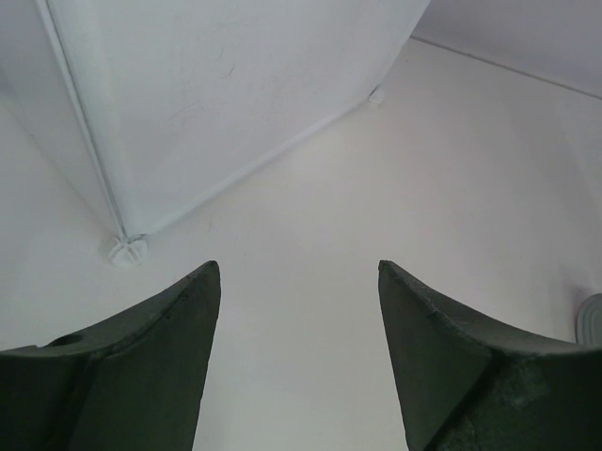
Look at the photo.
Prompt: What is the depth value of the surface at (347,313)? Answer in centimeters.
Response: 38.5cm

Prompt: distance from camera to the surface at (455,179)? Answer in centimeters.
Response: 52.2cm

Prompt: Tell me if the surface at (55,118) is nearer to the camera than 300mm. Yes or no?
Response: yes

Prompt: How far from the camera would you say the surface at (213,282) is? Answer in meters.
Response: 0.140m

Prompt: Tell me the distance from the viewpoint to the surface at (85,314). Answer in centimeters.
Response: 31.7cm

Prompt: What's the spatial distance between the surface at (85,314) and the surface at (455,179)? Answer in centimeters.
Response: 47.9cm

